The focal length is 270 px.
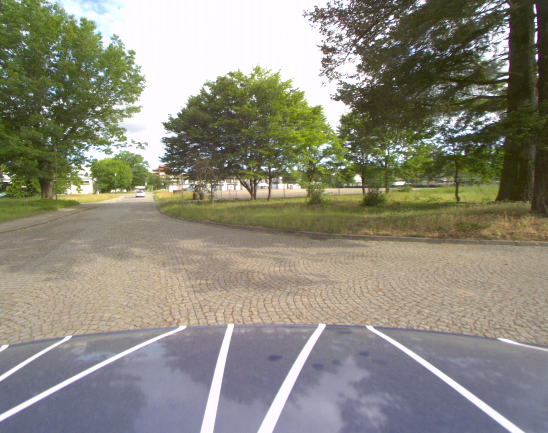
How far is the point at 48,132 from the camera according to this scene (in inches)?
661

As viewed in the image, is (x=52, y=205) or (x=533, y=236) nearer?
(x=533, y=236)

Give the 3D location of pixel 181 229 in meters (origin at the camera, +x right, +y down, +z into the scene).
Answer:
(-4.05, 0.55, 11.29)

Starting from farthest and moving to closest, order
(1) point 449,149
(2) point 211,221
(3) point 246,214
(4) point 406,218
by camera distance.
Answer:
(3) point 246,214 → (2) point 211,221 → (4) point 406,218 → (1) point 449,149

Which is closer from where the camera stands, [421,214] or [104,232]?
[104,232]

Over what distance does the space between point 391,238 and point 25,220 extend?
18.5m

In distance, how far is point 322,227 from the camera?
10374 millimetres

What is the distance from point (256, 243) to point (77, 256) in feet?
16.1

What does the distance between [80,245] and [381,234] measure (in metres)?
9.37

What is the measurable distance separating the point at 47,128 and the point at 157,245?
53.1 feet

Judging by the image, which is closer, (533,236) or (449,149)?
(533,236)

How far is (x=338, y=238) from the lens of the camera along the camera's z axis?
916 centimetres

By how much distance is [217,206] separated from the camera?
1932 cm

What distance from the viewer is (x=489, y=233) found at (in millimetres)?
8897

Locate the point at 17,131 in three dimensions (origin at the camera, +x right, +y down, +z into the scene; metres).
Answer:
(-20.60, -6.70, 18.09)

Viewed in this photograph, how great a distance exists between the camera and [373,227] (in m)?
9.76

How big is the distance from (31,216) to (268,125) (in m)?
17.1

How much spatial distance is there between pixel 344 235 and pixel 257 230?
3416mm

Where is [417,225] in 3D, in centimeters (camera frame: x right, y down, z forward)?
(455, 25, 984)

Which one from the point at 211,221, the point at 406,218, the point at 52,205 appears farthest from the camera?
the point at 52,205

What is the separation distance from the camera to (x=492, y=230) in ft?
29.3

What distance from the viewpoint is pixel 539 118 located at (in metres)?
8.24

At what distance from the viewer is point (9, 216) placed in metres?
13.3
